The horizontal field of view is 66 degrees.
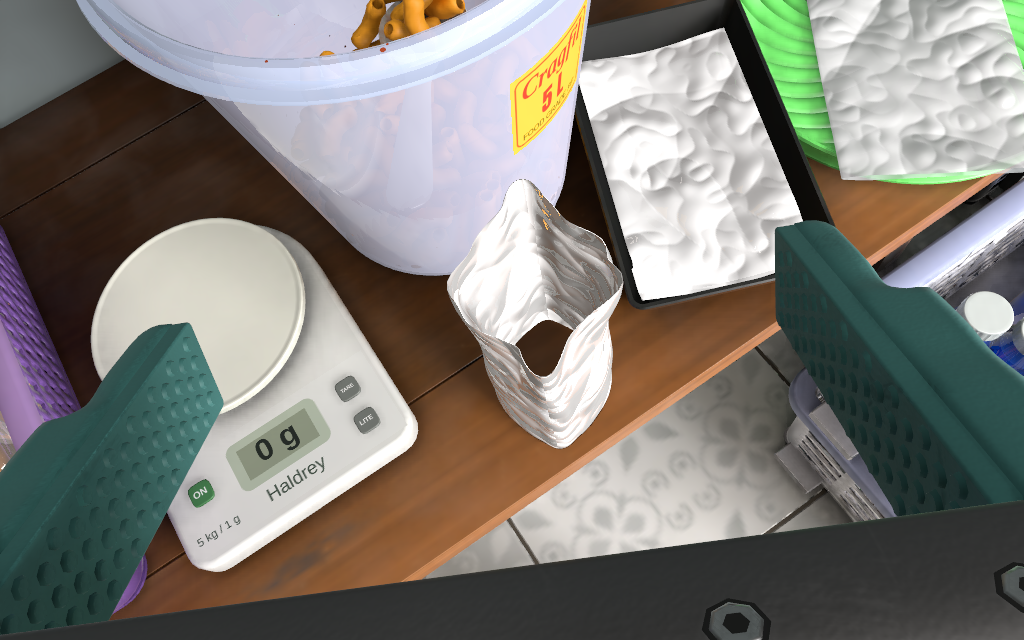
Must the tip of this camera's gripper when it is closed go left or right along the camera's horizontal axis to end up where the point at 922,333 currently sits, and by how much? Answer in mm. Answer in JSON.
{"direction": "right", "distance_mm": 60}

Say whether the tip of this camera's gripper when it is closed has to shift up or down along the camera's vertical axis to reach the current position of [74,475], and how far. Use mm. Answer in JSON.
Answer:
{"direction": "down", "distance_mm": 22}

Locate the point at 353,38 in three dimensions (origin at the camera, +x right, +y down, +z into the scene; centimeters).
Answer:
(-9.8, -17.4, 48.6)

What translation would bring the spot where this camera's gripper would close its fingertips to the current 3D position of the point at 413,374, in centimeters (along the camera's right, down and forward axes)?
(-5.2, 3.2, 30.6)

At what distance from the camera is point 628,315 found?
45.8 centimetres

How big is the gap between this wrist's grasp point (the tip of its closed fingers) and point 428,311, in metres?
0.32

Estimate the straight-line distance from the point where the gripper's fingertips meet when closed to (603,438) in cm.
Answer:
29.2

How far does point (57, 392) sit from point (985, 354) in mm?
474

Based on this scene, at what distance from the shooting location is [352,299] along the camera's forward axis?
482 mm

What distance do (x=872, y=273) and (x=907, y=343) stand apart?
0.073 ft

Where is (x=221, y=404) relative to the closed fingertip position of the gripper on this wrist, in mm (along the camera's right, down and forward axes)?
(-53, 17, 7)

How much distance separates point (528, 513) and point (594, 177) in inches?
18.93

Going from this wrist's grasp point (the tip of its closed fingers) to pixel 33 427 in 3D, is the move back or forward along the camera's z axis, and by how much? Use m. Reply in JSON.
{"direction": "forward", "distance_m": 0.198}

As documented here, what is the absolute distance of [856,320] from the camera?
0.11 m

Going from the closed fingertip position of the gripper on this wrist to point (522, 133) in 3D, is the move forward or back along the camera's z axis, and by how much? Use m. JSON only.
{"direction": "forward", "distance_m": 0.204}

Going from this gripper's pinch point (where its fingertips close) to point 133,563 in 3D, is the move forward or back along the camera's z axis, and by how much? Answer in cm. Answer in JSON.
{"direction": "back", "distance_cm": 3.1}

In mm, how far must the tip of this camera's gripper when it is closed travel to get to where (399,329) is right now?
324

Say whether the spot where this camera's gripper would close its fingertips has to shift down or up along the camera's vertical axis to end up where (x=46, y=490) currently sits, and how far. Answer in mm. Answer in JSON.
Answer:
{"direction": "down", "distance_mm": 24}

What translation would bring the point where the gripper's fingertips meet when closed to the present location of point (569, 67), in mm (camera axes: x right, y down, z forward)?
(31, -113, 201)

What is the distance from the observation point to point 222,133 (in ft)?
1.78
